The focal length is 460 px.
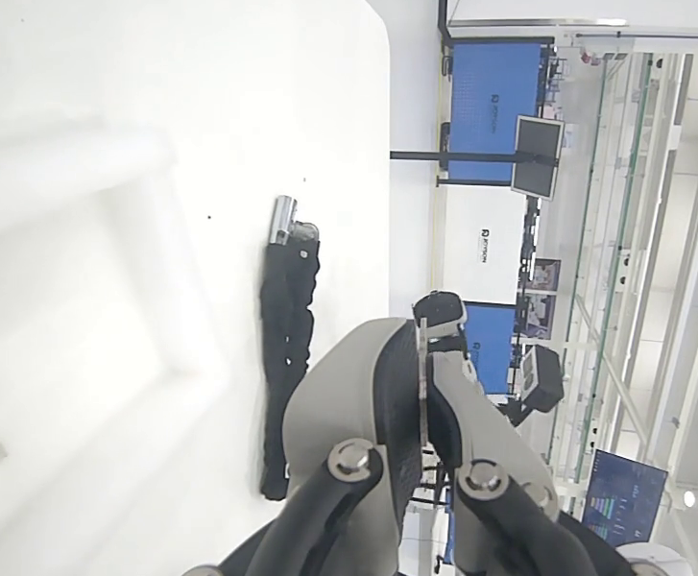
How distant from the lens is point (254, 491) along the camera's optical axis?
443 millimetres

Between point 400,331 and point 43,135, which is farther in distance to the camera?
point 43,135

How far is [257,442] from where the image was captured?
17.60 inches

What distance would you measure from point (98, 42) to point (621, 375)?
6371 millimetres

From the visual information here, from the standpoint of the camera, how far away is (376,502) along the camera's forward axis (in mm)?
87

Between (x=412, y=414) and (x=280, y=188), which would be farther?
(x=280, y=188)

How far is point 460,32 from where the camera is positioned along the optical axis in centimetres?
406.5

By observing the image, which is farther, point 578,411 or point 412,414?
point 578,411

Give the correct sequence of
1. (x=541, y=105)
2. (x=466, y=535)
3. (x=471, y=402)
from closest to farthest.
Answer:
(x=466, y=535) < (x=471, y=402) < (x=541, y=105)

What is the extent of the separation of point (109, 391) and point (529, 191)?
256.0 cm

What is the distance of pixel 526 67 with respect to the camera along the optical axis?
391.5 cm

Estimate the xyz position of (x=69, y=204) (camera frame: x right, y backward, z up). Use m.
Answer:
(-0.136, -0.248, 0.040)

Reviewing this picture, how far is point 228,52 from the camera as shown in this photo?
0.375m

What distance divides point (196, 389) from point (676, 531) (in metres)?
6.319

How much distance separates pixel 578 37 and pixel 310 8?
4106mm

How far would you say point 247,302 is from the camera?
1.384 ft

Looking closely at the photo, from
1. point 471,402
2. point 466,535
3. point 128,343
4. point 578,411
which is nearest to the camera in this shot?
point 466,535

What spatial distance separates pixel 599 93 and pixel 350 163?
4803 mm

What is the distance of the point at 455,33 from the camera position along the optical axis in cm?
410.0

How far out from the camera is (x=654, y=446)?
4.880 meters

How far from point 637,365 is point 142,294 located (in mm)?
6301

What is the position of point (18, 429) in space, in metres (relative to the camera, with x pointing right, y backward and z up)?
(-0.149, -0.217, -0.064)

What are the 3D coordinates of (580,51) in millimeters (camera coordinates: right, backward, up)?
(1969, -3895, 2041)
